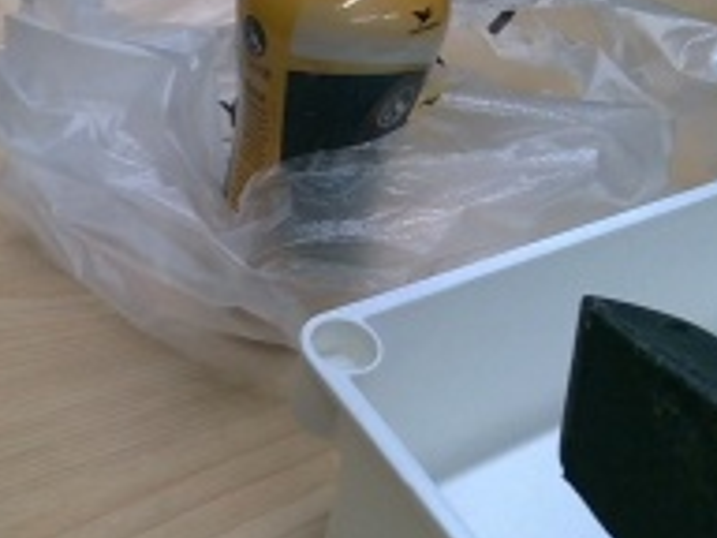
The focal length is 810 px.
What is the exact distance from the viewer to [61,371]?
260 millimetres

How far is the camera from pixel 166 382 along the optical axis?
0.267m

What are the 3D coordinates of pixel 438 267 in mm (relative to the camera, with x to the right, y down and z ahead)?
(19, 0, 213)

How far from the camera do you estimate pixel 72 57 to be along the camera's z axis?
0.239 metres

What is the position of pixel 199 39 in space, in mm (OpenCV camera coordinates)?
(-63, -91, 317)

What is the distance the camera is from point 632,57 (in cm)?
38.4

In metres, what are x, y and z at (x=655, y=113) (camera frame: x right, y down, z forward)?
(0.080, -0.043, 0.247)

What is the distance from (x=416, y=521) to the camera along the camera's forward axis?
0.560 ft

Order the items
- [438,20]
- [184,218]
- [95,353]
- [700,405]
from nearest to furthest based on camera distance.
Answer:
[700,405] < [184,218] < [438,20] < [95,353]

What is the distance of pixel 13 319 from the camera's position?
0.891ft

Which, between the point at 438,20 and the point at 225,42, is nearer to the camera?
the point at 438,20

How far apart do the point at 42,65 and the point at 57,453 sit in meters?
0.120

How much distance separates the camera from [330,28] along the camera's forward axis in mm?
210

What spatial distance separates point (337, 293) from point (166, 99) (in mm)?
93

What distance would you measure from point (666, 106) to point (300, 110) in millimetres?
212

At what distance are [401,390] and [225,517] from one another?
2.58 inches

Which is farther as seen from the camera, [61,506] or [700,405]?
[61,506]

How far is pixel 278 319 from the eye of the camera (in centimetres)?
19.5

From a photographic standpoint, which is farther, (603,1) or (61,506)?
(603,1)

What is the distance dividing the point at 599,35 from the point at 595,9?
0.011 meters

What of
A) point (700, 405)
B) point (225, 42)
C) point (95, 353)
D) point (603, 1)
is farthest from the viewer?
point (603, 1)

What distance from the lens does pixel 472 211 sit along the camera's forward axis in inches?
8.59

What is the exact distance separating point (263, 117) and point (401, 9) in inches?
1.87
